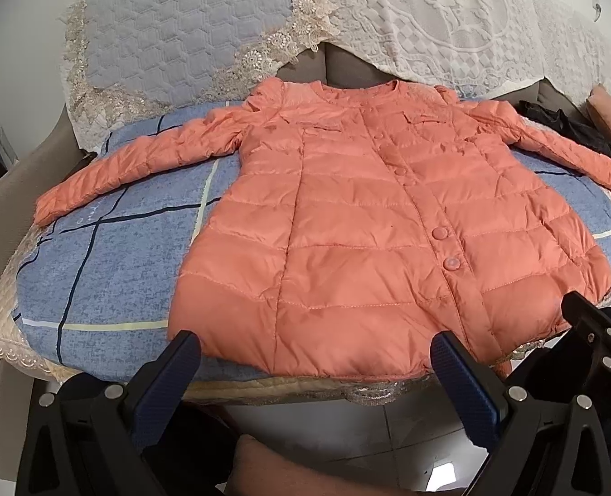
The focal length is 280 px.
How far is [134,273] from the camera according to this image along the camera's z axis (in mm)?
245

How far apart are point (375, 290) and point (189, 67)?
0.635 m

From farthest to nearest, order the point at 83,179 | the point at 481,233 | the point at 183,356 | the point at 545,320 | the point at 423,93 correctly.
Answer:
1. the point at 423,93
2. the point at 83,179
3. the point at 481,233
4. the point at 545,320
5. the point at 183,356

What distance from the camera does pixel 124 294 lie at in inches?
8.96

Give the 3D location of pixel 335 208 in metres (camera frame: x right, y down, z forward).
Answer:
(0.028, -0.037, 0.256)

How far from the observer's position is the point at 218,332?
0.155 m

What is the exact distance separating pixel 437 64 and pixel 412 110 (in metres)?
0.266

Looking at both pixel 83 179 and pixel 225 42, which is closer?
pixel 83 179

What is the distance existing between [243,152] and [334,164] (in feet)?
0.420

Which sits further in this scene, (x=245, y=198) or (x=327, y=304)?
(x=245, y=198)

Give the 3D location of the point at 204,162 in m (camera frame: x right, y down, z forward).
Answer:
(-0.159, -0.133, 0.402)

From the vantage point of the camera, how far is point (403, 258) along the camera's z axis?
0.216 m

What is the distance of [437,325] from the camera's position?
0.581 ft

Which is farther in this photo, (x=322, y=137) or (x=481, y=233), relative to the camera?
(x=322, y=137)

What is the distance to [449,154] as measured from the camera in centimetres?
33.0

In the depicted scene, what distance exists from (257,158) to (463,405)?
321mm

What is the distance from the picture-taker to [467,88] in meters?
0.564

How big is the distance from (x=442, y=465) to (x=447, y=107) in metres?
0.734

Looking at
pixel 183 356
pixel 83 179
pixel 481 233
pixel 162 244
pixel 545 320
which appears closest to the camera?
pixel 183 356

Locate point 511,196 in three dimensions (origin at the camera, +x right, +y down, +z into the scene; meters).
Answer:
(0.239, -0.060, 0.256)

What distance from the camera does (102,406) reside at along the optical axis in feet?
0.175

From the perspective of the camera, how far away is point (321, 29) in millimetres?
500

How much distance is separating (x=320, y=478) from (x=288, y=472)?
1.35 inches
